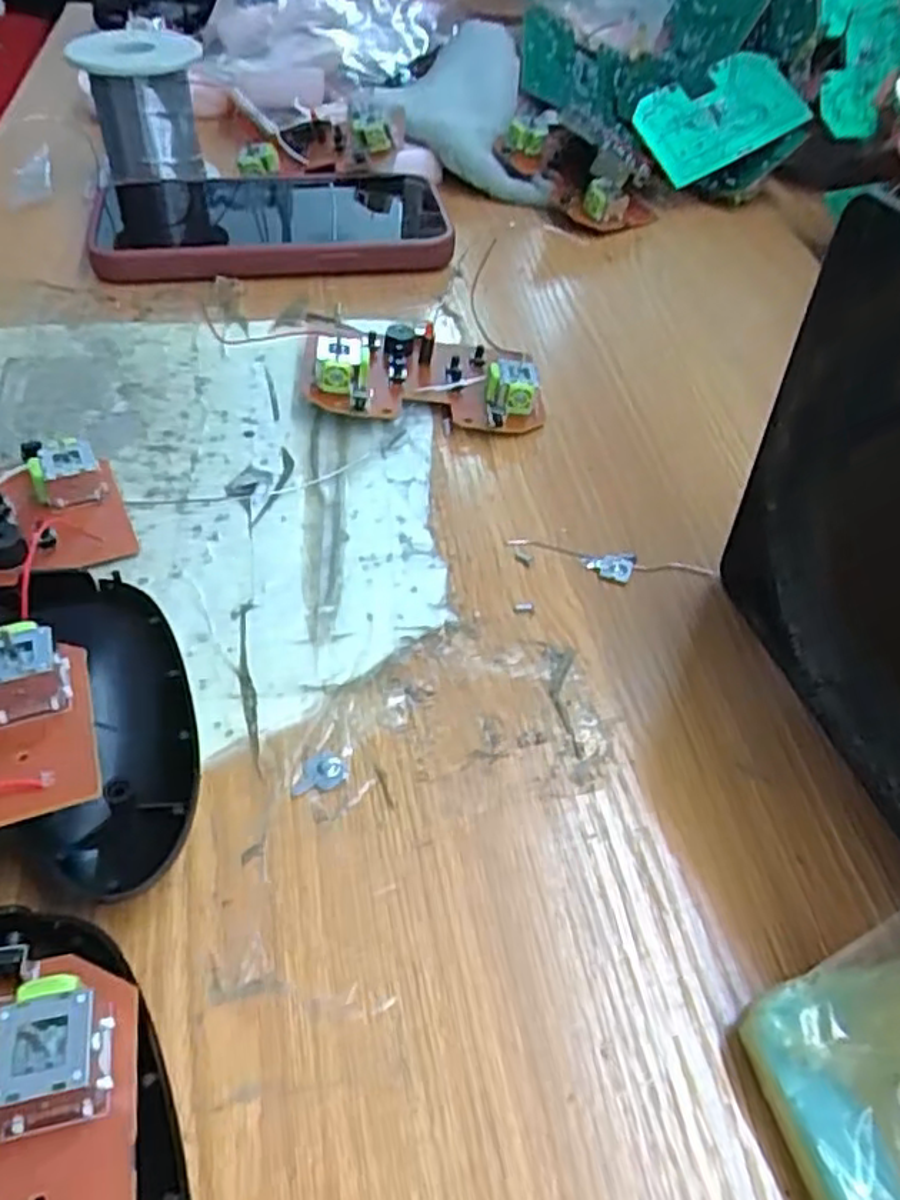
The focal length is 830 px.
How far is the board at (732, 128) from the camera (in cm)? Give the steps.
Opposite edges: (647, 150), (788, 81)
Actual span ≈ 8.7 cm
Apparent span = sqrt((788 - 647)^2 + (150 - 81)^2) = 157 px
Depth = focal length * actual span / apparent span = 830 * 8.7 / 157 = 46.0 cm
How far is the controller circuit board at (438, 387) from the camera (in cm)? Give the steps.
Opposite edges: (303, 360), (540, 390)
Actual span ≈ 9.0 cm
Apparent span = sqrt((540 - 303)^2 + (390 - 360)^2) = 239 px
Depth = focal length * actual span / apparent span = 830 * 9.0 / 239 = 31.3 cm
